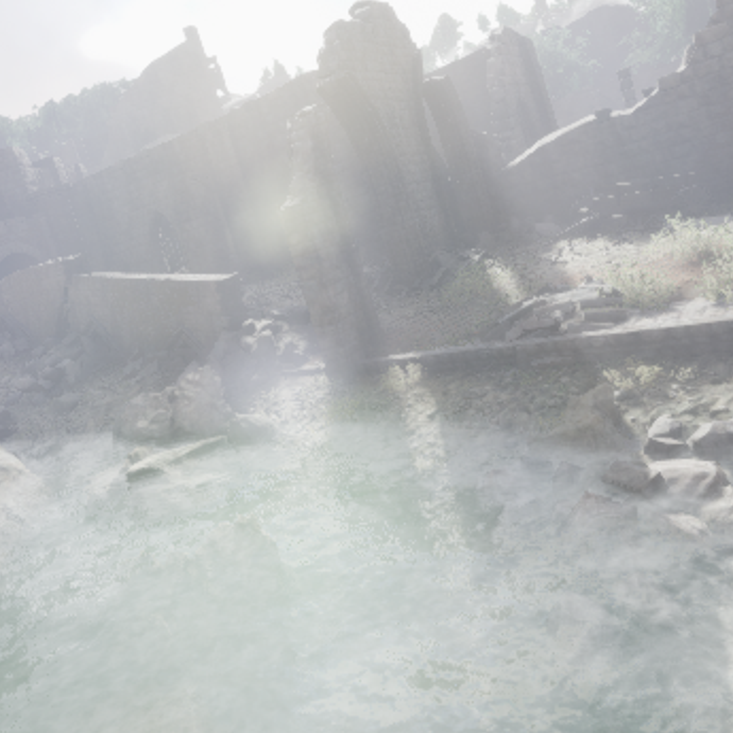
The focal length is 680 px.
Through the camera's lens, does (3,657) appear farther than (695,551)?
Yes

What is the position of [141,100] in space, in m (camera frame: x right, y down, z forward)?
(-21.78, -25.68, 60.99)

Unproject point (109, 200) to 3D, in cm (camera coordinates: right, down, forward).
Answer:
(-1250, -806, 3097)

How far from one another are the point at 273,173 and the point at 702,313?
18.8 m

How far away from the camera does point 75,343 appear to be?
20560 mm

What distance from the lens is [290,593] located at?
9.69 m

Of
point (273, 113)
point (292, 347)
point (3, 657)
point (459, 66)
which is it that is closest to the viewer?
point (3, 657)

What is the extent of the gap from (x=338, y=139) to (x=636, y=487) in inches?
753

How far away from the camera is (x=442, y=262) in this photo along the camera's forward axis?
60.0ft

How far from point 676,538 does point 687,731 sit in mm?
2046

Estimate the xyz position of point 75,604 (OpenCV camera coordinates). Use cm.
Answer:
(-501, 401, 1158)

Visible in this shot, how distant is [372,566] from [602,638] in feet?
10.8

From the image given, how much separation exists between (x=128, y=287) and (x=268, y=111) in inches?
429

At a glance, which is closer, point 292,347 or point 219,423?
point 219,423

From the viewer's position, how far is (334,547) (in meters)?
10.5

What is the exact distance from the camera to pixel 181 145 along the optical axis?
27964mm

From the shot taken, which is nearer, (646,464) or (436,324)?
(646,464)

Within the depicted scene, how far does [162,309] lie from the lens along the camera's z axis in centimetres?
1815

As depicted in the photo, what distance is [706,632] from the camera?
7.34 meters

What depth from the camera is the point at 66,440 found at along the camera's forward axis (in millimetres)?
16312

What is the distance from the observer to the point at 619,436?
388 inches

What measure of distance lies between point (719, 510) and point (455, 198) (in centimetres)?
1735

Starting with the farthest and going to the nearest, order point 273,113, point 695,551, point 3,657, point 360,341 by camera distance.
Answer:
point 273,113 > point 360,341 > point 3,657 > point 695,551
